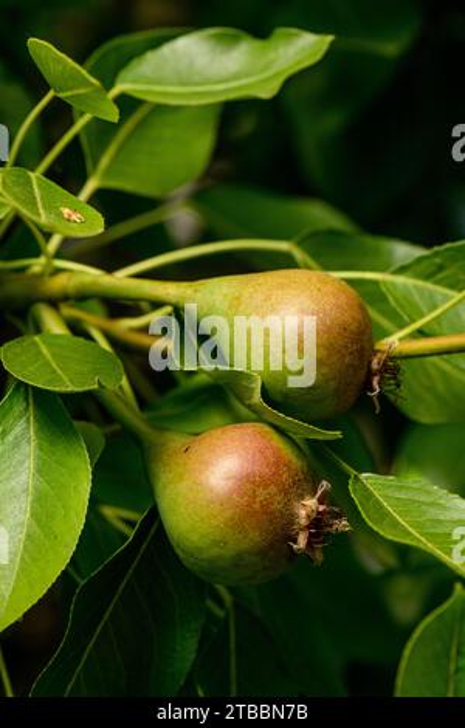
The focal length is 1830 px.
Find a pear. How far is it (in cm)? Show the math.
Pixel: (237, 501)
Edge pixels: (146, 459), (320, 539)
Span in the image = √((320 − 146)² + (539 − 459)²) = 192 px
True span ≈ 4.0 cm
Depth = focal length × true span / span in the image = 1830 × 4.0 / 192 = 38.1 cm
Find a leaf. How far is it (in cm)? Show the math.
Pixel: (220, 65)
Edge pixels: (117, 82), (327, 48)
Span in the image = √((327 − 117)² + (82 − 48)²) = 213 px
True span ≈ 5.5 cm
Depth = focal length × true span / span in the image = 1830 × 5.5 / 213 = 47.3 cm
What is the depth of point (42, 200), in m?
0.374
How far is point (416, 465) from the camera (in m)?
0.597
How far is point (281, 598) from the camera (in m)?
0.511
